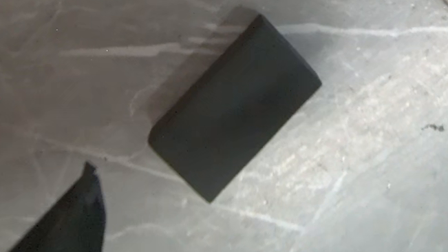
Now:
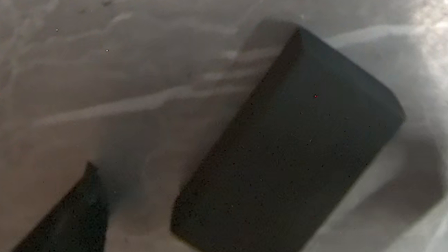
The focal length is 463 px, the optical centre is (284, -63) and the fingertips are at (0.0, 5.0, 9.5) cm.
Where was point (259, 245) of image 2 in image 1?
[207, 169]
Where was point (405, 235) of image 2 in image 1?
[309, 186]
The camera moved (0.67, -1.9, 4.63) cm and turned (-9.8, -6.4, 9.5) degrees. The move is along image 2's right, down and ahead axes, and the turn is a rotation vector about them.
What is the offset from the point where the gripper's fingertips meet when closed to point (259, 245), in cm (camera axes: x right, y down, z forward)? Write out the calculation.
In image 1: (207, 169)
Lens distortion: small
Without the rotation = (207, 169) rotated by (9.8, 6.4, -9.5) degrees = (293, 80)
Disparity in y = 80 - 245 = -165 px
Pixels from centre = 80 - (-63) = 143 px
Depth = (focal length · move down - pixels from centre · move ahead) / disparity = (463 · (-1.9) - 143 · 4.63) / (-165) = (-879.7 - 662.09) / (-165) = -1541.79 / (-165) = 9.3 cm
Right of the camera ≈ -0.5 cm
Down from the camera ≈ 5.8 cm
Offset = (right, down, depth) - fingertips = (-0.5, 5.8, 9.3) - (0.0, 5.0, 9.5) = (-0.5, 0.8, -0.2) cm
Would the fingertips close on that exact spot? yes
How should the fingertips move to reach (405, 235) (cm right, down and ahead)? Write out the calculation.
In image 1: (309, 186)
Lens distortion: small
Without the rotation = (309, 186) rotated by (9.8, 6.4, -9.5) degrees = (390, 84)
Disparity in y = 84 - 235 = -151 px
Pixels from centre = 84 - (-63) = 147 px
Depth = (focal length · move down - pixels from centre · move ahead) / disparity = (463 · (-1.9) - 147 · 4.63) / (-151) = (-879.7 - 680.61) / (-151) = -1560.31 / (-151) = 10.3 cm
Right of the camera ≈ 2.7 cm
Down from the camera ≈ 6.2 cm
Offset = (right, down, depth) - fingertips = (2.7, 6.2, 10.3) - (0.0, 5.0, 9.5) = (2.7, 1.2, 0.8) cm
Would the fingertips close on that exact spot? maybe
